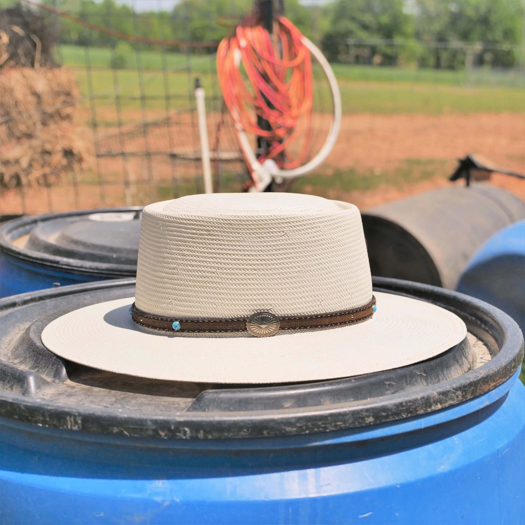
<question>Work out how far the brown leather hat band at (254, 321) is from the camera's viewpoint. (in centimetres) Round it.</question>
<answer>around 78 cm</answer>
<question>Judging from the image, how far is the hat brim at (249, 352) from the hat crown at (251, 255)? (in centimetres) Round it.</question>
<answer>around 8 cm</answer>
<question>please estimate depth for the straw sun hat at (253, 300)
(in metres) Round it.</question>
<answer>around 0.78 m</answer>
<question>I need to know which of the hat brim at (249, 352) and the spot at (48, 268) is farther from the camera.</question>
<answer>the spot at (48, 268)</answer>
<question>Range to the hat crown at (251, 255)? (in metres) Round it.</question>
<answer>around 0.78 m</answer>
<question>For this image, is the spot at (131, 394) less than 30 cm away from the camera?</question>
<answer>no</answer>
